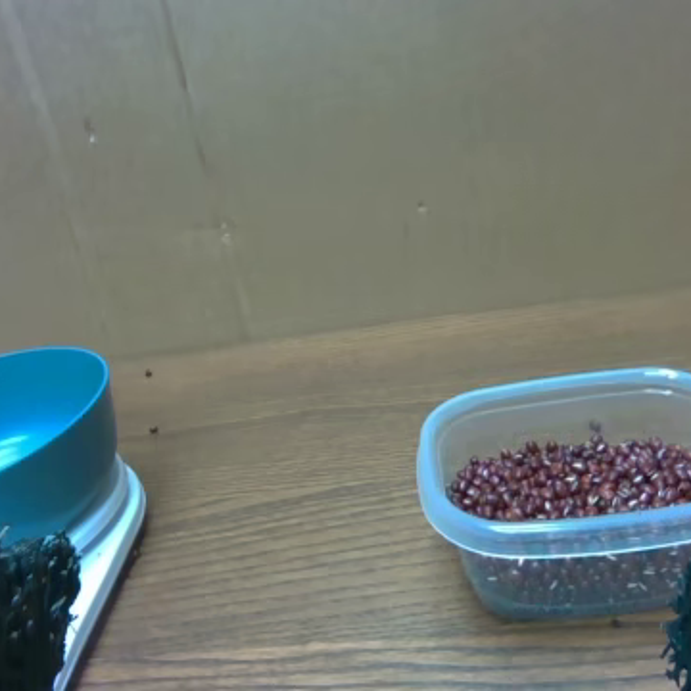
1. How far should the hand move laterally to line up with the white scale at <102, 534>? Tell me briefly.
Should be 16.4 cm to the left.
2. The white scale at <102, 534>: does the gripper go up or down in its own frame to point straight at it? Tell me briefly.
It's down.
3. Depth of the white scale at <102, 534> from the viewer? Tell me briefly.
35.7 cm or so.
